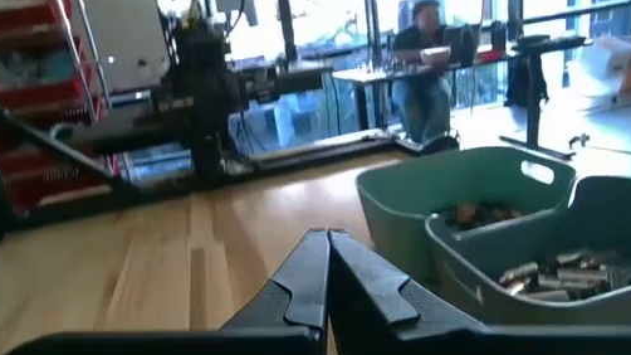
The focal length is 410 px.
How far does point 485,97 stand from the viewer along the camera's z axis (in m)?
3.712

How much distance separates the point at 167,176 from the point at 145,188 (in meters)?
0.071

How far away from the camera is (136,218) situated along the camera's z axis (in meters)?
0.657

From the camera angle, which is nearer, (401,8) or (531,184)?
(531,184)

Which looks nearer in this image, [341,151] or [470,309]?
[470,309]

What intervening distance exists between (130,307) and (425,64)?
2.533 metres

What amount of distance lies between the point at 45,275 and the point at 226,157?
1.194ft

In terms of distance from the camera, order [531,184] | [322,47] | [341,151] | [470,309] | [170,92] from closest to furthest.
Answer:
[470,309], [531,184], [170,92], [341,151], [322,47]

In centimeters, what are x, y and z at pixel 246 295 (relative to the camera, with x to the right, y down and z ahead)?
(-7.2, 12.2, 42.1)

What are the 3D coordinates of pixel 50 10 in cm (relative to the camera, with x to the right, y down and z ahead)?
(-138.1, -86.9, 202.0)

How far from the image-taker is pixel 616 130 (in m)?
3.292

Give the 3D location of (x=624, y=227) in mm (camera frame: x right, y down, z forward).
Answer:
(278, 45, 383)

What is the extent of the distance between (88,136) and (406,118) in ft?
7.356

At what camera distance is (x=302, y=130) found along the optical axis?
3.520 m

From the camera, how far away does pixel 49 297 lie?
0.458m

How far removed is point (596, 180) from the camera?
0.389 metres

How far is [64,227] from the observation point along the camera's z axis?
2.173ft

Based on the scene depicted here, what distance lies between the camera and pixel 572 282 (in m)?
0.358

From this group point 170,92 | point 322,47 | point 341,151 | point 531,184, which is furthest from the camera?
point 322,47

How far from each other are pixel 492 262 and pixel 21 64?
2.563 metres

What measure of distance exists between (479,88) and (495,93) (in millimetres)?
171

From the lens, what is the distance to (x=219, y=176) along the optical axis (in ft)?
2.443

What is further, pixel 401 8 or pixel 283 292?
pixel 401 8
